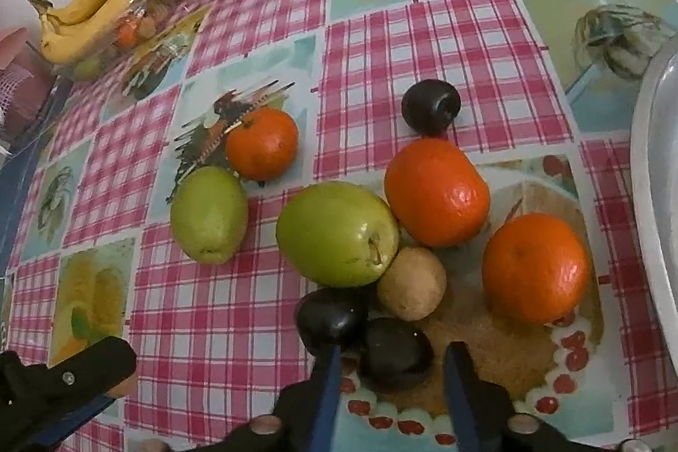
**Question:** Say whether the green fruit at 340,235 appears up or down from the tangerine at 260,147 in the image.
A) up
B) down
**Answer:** B

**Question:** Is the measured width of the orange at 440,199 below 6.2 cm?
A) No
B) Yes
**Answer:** B

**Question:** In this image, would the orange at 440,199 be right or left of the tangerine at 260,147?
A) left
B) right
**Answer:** B

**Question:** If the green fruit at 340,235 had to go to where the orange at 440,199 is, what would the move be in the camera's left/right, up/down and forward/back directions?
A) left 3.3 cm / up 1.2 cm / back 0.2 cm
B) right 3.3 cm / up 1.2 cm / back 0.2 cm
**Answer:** B

